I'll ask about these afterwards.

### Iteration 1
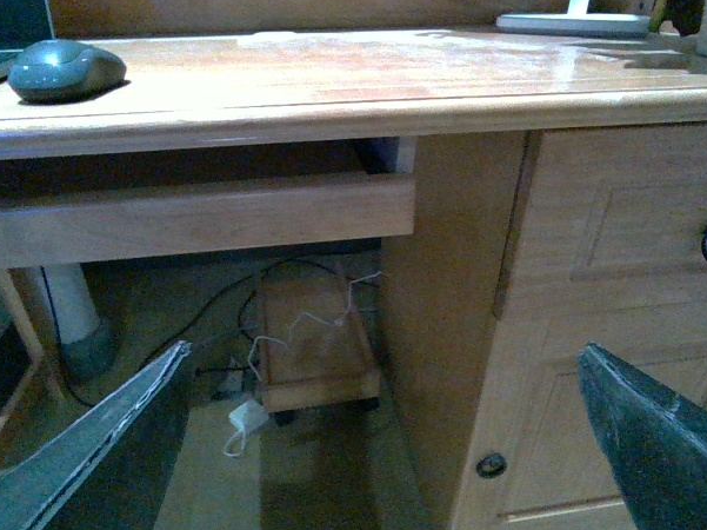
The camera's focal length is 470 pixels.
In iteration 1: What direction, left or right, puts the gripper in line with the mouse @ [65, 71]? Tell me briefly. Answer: Easy: left.

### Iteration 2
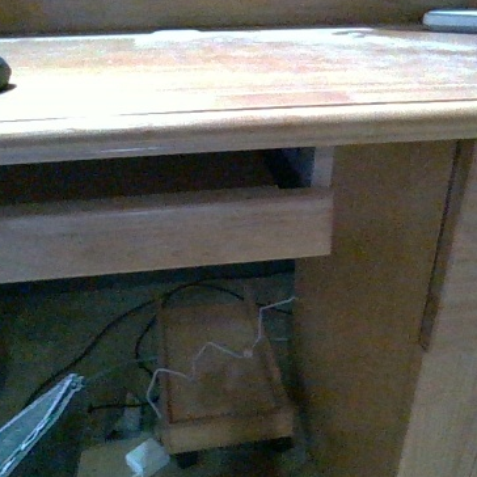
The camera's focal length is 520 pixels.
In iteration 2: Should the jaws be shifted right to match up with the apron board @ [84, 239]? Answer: no
